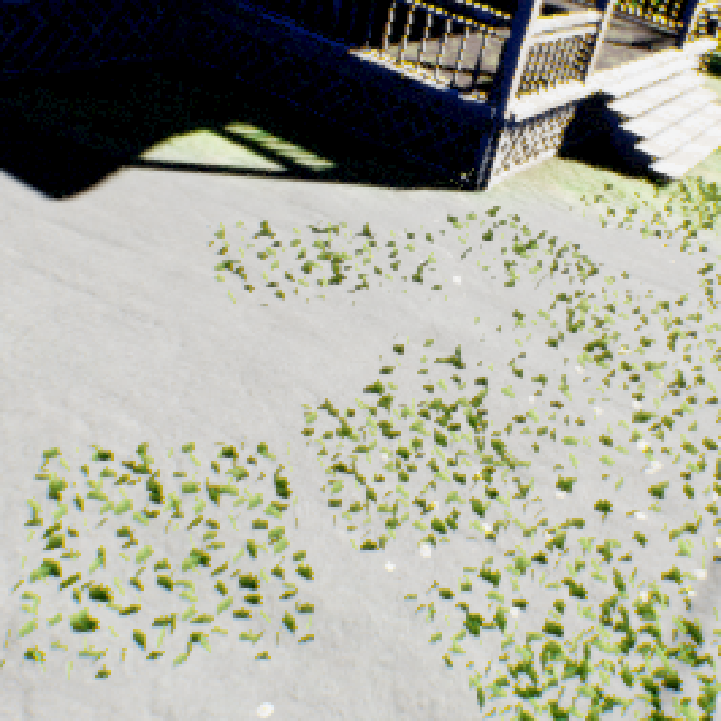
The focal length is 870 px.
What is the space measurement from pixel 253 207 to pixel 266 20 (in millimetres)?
3498

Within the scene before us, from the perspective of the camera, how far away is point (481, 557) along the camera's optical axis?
5453 millimetres

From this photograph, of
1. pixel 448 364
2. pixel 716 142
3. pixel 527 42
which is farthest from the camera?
pixel 716 142

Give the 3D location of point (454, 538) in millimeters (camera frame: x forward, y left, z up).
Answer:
(5541, -616, -1058)

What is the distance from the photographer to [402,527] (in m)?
5.55

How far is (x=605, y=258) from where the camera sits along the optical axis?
30.6ft

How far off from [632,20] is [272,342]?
14.1m

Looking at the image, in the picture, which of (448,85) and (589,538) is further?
(448,85)

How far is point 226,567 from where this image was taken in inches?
199

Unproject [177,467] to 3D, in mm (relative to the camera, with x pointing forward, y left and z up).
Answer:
(5648, 1084, -608)

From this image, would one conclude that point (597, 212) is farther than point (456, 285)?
Yes

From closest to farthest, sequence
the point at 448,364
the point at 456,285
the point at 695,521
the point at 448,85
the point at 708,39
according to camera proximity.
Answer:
the point at 695,521 < the point at 448,364 < the point at 456,285 < the point at 448,85 < the point at 708,39

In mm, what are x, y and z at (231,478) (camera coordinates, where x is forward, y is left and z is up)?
(5610, 750, -675)

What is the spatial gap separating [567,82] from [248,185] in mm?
4793

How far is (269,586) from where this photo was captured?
503 centimetres

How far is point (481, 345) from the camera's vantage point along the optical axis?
24.3 ft

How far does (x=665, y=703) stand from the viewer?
481cm

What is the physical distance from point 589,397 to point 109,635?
4.07 metres

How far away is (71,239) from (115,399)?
219 cm

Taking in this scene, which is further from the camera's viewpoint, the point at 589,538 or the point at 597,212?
the point at 597,212

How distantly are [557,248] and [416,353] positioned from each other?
303cm

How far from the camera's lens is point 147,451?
225 inches

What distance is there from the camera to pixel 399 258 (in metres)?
8.44
